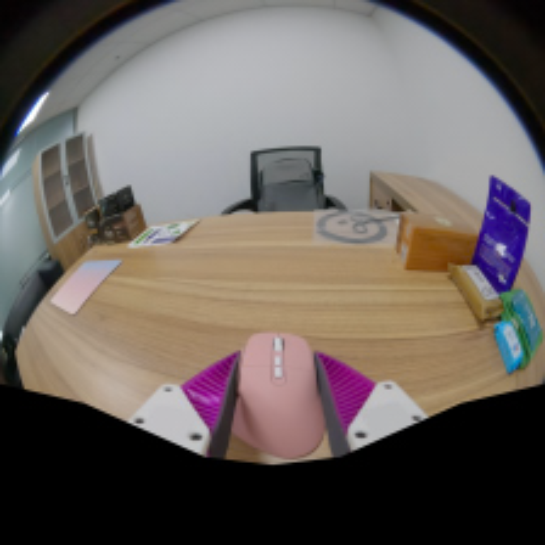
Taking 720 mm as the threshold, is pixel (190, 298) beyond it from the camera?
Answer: no
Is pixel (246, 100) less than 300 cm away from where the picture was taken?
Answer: yes
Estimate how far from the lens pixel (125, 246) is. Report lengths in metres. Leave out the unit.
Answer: 0.524
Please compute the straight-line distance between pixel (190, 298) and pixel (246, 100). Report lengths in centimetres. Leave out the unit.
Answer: 160.4
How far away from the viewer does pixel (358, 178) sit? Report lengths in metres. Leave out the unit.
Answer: 1.416
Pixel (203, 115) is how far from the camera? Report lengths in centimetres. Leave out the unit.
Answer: 130.1
